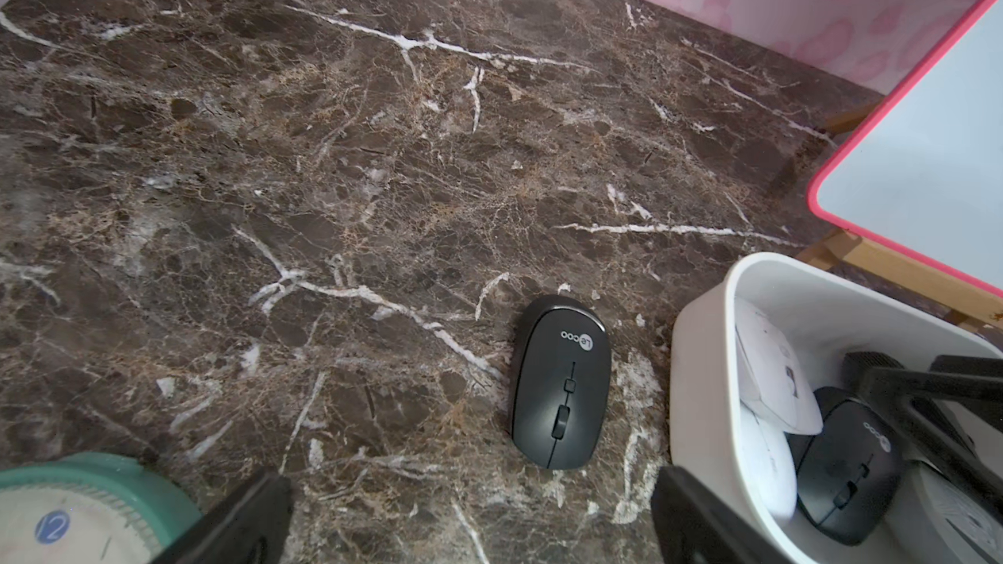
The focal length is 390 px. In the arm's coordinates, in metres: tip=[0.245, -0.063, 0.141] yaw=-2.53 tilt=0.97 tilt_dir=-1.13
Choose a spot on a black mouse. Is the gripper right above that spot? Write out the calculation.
Black mouse: at (560, 382)
Where the gripper would land: (412, 483)
Error right in the picture ~ 0.076 m
Error up in the picture ~ 0.048 m
Picture right, in the arm's axes = (cos(yaw), sin(yaw)) = (cos(-2.53), sin(-2.53)) = (-0.819, -0.574)
Picture up, in the arm's axes = (-sin(yaw), cos(yaw)) = (0.574, -0.819)
Move = error right * picture right + error up * picture up = 0.076 * (-0.819, -0.574) + 0.048 * (0.574, -0.819) = (-0.035, -0.083) m
Goal = tip + move = (0.245, -0.063) + (-0.035, -0.083) = (0.210, -0.146) m
Distance to move = sqrt((-0.035)**2 + (-0.083)**2) = 0.090 m
Lined up (within 0.02 m)? 0.090 >= 0.02, so no
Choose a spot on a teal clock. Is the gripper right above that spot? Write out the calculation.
Teal clock: at (34, 527)
Where the gripper would land: (412, 483)
Error right in the picture ~ -0.144 m
Error up in the picture ~ -0.014 m
Picture right, in the arm's axes = (cos(yaw), sin(yaw)) = (cos(-2.53), sin(-2.53)) = (-0.819, -0.574)
Picture up, in the arm's axes = (-sin(yaw), cos(yaw)) = (0.574, -0.819)
Move = error right * picture right + error up * picture up = -0.144 * (-0.819, -0.574) + (-0.014) * (0.574, -0.819) = (0.110, 0.094) m
Goal = tip + move = (0.245, -0.063) + (0.110, 0.094) = (0.355, 0.031) m
Distance to move = sqrt(0.110**2 + 0.094**2) = 0.145 m
Lined up (within 0.02 m)? 0.145 >= 0.02, so no
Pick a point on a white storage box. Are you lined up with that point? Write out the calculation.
White storage box: at (702, 401)
Where the gripper would land: (412, 483)
Error right in the picture ~ 0.155 m
Error up in the picture ~ 0.039 m
Picture right, in the arm's axes = (cos(yaw), sin(yaw)) = (cos(-2.53), sin(-2.53)) = (-0.819, -0.574)
Picture up, in the arm's axes = (-sin(yaw), cos(yaw)) = (0.574, -0.819)
Move = error right * picture right + error up * picture up = 0.155 * (-0.819, -0.574) + 0.039 * (0.574, -0.819) = (-0.105, -0.121) m
Goal = tip + move = (0.245, -0.063) + (-0.105, -0.121) = (0.140, -0.184) m
Distance to move = sqrt((-0.105)**2 + (-0.121)**2) = 0.160 m
Lined up (within 0.02 m)? 0.160 >= 0.02, so no
